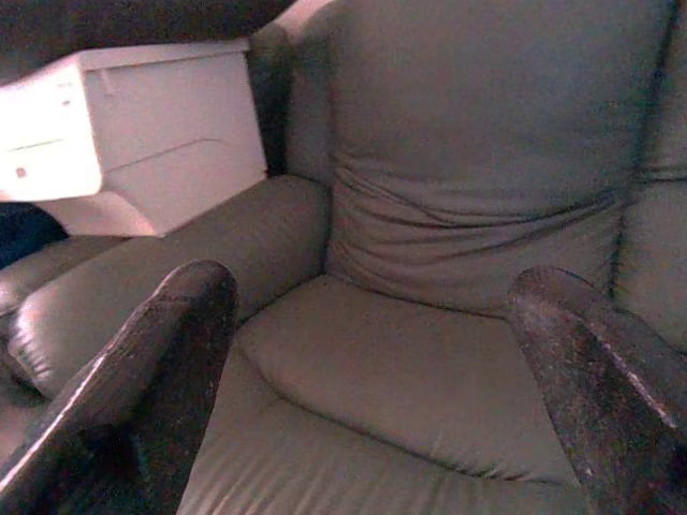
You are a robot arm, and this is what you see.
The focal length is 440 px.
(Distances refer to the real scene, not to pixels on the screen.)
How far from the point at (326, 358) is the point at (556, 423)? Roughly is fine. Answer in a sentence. The real-world distance between the point at (556, 423) and the point at (326, 358) is approximately 63 cm.
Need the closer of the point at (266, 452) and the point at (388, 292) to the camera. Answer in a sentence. Of the two, the point at (266, 452) and the point at (388, 292), the one nearest the camera is the point at (266, 452).
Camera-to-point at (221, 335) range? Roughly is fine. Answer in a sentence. The point at (221, 335) appears at a camera distance of 9 cm.
